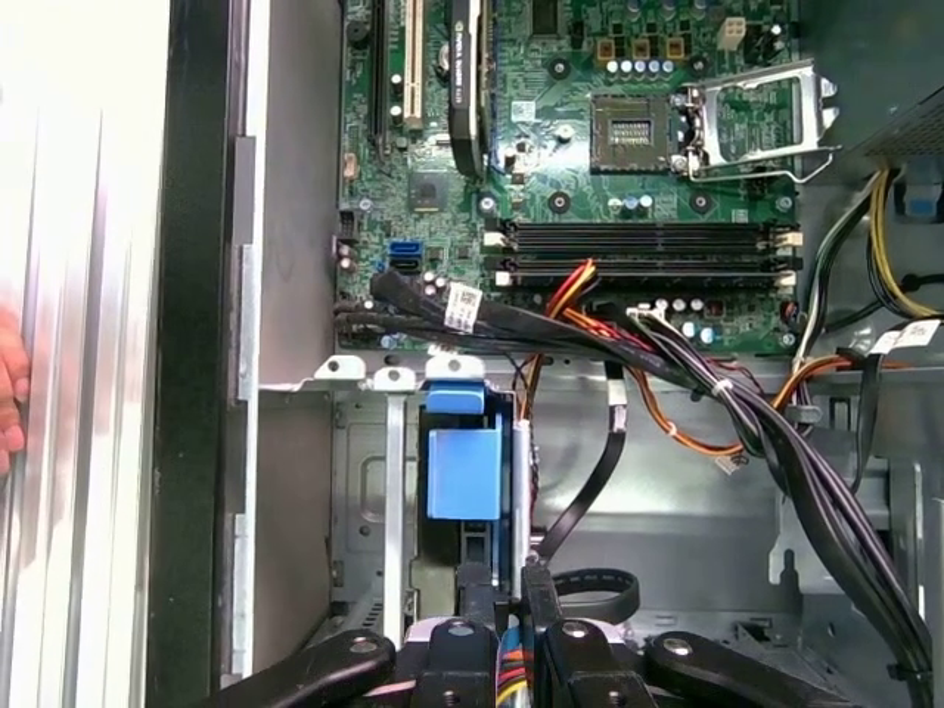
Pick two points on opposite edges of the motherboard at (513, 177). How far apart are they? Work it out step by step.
Real size ≈ 23.8 cm
Edge pixels: (339, 177), (788, 177)
Size in pixels = 788 - 339 = 449 px
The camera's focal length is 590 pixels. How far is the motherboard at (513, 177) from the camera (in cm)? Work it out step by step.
Distance from the camera = focal length × real size / size in pixels = 590 × 23.8 / 449 = 31.3 cm
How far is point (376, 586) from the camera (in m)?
0.321
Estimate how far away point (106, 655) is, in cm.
33.3
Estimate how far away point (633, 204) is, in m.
0.304
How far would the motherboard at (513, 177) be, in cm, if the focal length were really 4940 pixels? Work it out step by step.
Distance from the camera = focal length × real size / size in pixels = 4940 × 23.8 / 449 = 261.9 cm
